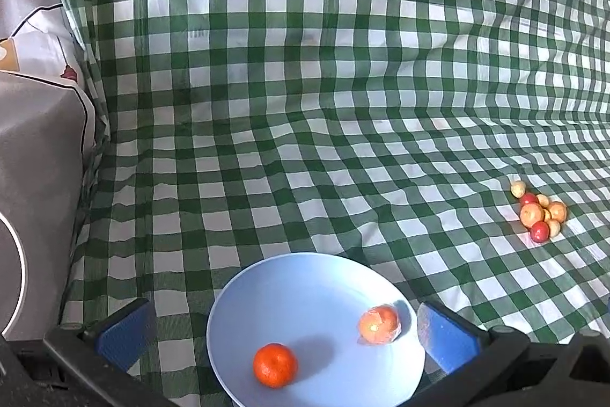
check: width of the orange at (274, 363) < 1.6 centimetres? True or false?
false

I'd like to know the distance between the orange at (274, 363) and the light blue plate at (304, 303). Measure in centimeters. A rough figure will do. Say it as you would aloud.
nine centimetres

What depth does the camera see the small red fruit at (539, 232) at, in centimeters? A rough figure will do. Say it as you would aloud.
forty-seven centimetres

